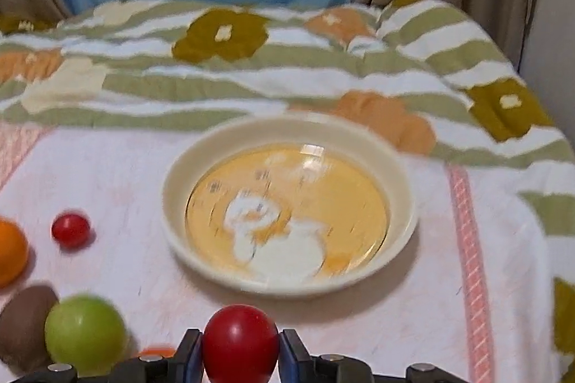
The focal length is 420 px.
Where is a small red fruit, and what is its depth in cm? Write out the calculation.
Location: (70, 228)
Edge pixels: (70, 211), (70, 250)
Span in the image = 250 − 211 = 39 px
Physical span ≈ 3.2 cm
Distance from the camera = focal length × physical span / span in the image = 420 × 3.2 / 39 = 34.5 cm
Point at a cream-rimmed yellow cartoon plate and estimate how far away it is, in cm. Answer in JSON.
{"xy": [298, 203], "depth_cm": 34.1}
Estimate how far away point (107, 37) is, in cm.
112.1
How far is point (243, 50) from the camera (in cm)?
89.8
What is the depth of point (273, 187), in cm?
35.8
